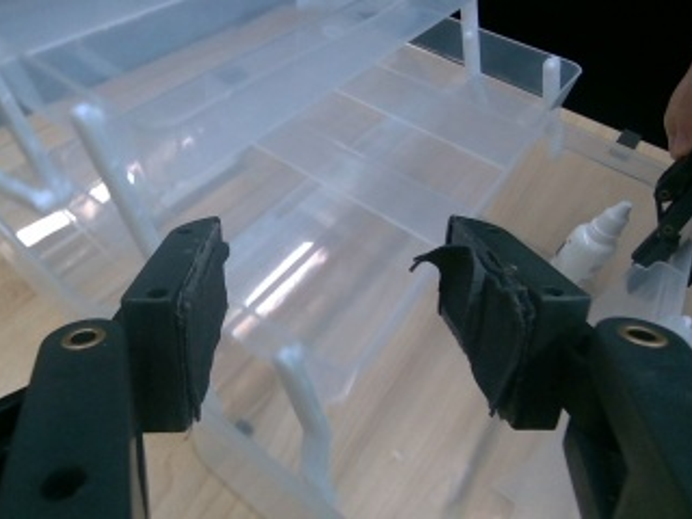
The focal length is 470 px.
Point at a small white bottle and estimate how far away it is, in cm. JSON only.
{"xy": [591, 238], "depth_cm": 33.1}
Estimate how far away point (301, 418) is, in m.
0.161
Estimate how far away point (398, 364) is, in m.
0.314
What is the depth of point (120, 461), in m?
0.051
